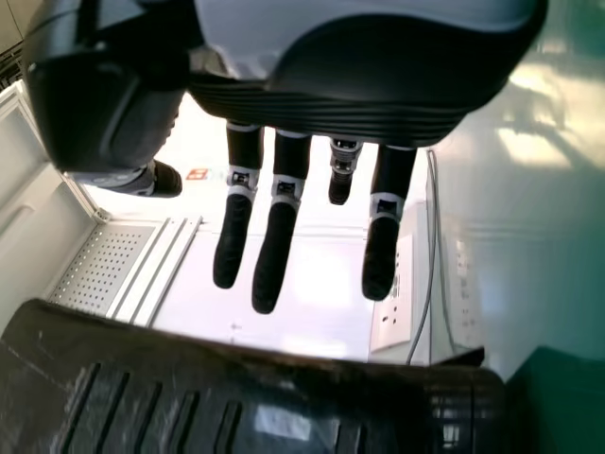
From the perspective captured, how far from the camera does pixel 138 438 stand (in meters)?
0.11

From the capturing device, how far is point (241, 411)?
0.12 metres

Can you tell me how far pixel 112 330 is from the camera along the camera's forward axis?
15.2 cm

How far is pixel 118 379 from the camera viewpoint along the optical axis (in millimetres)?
130

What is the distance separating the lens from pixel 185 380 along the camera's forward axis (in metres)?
0.13

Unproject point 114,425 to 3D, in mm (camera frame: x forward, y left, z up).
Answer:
(113, 86, -95)

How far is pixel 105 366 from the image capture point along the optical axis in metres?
0.14

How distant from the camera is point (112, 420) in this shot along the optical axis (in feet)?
0.38

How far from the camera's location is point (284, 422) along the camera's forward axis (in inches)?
4.34

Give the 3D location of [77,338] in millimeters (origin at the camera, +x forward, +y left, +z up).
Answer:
(148, 127, -71)

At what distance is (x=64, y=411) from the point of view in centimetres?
11.5
